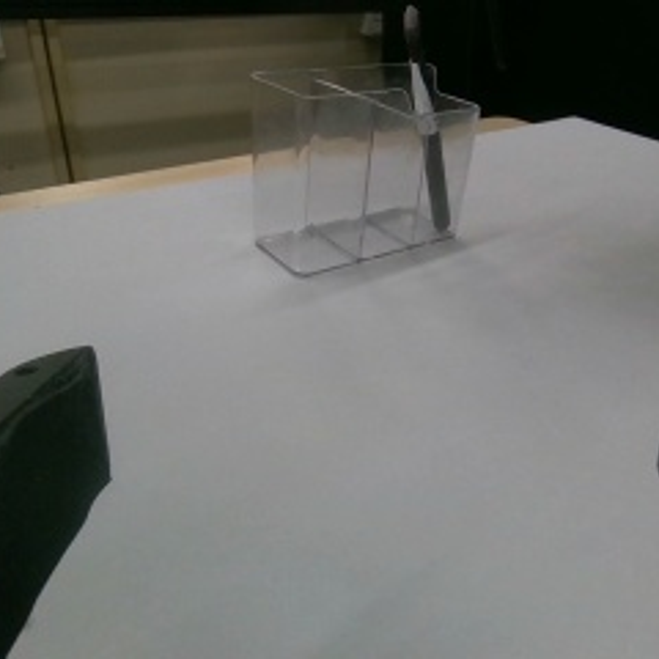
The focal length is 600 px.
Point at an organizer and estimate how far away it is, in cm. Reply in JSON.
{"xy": [361, 157], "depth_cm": 32.2}
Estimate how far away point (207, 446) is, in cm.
22.9
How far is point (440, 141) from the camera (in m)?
0.348
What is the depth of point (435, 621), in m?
0.174
